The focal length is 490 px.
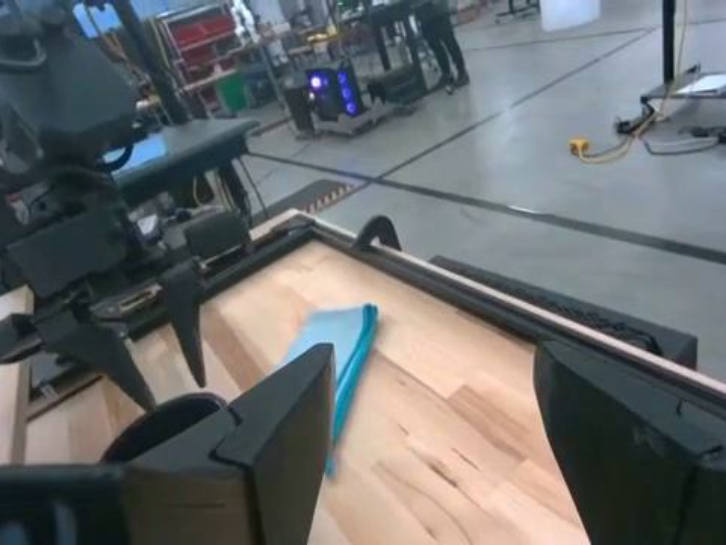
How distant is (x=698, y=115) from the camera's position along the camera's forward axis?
2834 millimetres

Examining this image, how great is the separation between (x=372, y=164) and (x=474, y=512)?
3762 mm

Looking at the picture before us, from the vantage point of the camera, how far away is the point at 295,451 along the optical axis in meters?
0.076

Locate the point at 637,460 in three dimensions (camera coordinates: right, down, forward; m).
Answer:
(0.039, 0.027, 0.067)

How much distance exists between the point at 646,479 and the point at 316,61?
555.2cm

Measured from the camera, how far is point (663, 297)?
1691 millimetres

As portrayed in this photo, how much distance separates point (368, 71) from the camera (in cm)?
506.6

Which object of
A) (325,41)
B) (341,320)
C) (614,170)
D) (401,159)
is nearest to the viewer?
(341,320)

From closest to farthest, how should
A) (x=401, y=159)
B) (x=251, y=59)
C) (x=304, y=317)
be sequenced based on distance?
(x=304, y=317), (x=401, y=159), (x=251, y=59)

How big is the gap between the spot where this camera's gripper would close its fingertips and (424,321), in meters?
0.425

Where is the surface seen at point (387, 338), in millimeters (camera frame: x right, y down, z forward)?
(27, 70, 524)

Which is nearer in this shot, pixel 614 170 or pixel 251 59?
pixel 614 170

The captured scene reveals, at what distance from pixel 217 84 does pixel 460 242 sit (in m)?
4.223

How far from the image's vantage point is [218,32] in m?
5.236

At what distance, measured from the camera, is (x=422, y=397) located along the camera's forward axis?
434mm

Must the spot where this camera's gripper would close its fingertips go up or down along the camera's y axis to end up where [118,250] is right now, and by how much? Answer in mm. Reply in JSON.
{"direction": "up", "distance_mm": 32}

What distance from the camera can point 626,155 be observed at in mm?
2719

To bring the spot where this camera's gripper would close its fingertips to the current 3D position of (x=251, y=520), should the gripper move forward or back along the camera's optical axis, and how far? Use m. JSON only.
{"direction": "back", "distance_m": 0.048}

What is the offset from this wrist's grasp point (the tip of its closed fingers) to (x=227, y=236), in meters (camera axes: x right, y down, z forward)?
(-0.110, -0.044, 0.240)

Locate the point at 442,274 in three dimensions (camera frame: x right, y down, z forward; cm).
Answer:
(9.4, 0.3, 57.3)

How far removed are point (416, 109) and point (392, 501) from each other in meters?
4.949

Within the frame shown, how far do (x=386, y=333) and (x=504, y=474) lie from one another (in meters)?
0.217

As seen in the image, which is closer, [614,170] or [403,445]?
[403,445]

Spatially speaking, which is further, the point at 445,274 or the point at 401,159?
the point at 401,159

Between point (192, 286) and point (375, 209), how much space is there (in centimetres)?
286.6

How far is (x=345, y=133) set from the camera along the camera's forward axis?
4957 mm

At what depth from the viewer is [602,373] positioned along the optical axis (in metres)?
0.084
